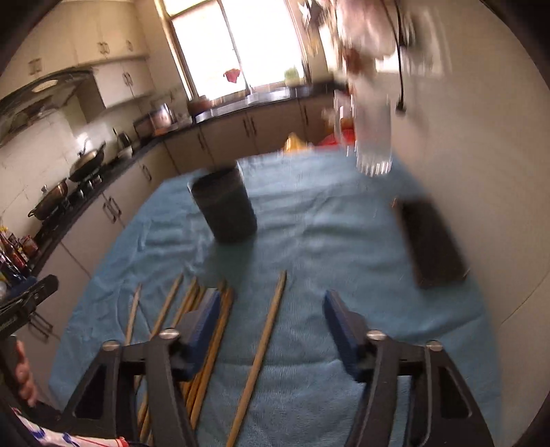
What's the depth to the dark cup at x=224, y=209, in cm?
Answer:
The dark cup at x=224, y=209 sits about 28.9 centimetres away.
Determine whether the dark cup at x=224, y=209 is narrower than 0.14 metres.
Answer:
yes
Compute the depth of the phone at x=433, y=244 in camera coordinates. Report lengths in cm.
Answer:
I'd say 22.3 centimetres.
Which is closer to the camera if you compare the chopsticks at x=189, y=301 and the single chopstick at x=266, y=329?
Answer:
The closer one is the single chopstick.
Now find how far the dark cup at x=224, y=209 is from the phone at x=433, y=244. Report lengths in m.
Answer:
About 0.294 metres apart.
